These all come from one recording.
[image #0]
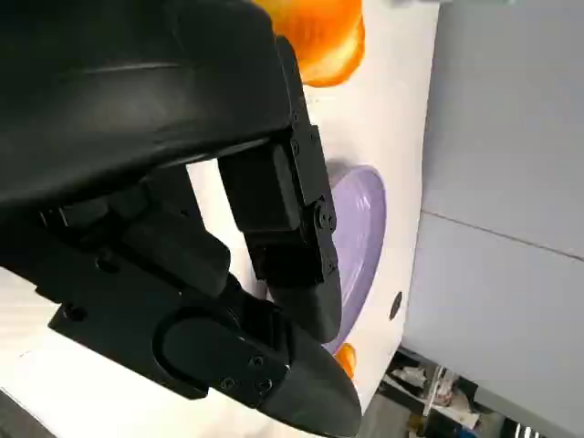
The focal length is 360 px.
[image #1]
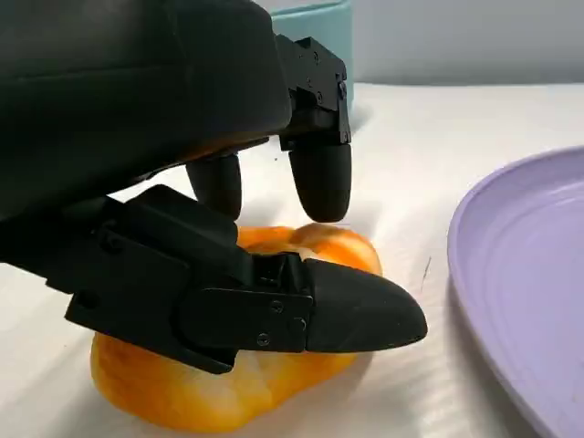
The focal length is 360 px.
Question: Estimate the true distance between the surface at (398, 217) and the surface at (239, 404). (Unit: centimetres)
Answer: About 12.8 cm apart.

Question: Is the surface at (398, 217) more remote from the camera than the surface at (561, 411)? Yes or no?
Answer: yes

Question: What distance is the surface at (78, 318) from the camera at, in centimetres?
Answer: Around 7.4 cm.

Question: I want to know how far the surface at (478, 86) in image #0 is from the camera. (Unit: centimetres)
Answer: Somewhere near 46.0 cm.

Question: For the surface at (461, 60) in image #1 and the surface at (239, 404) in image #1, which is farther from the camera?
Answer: It's the surface at (461, 60) in image #1.

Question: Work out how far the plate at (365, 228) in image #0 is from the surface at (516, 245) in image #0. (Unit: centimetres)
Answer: Close to 30.1 cm.

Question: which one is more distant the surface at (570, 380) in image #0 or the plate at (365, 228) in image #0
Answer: The surface at (570, 380) in image #0.

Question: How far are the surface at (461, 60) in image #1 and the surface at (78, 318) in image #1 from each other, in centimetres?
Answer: 41.6 cm or so.

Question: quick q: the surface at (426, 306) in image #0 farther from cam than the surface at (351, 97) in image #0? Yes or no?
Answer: yes

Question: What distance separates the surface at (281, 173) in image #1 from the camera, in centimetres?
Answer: About 26.1 cm from the camera.

